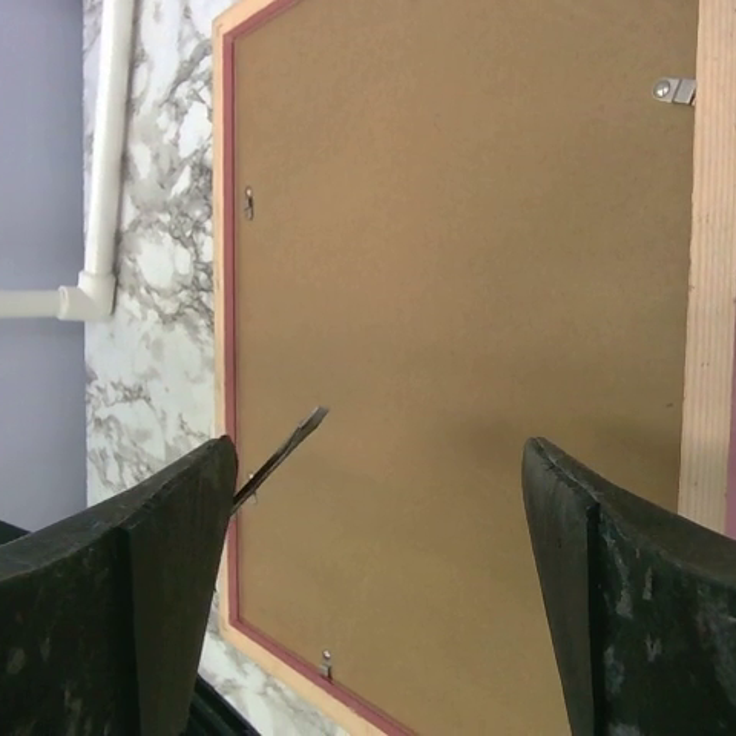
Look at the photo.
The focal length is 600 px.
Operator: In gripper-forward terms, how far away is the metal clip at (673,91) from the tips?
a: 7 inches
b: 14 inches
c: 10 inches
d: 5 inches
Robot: d
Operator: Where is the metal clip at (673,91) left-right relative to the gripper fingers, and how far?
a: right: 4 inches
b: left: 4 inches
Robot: a
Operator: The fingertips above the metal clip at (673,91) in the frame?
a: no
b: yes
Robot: a
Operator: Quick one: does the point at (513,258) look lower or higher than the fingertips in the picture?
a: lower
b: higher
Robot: b
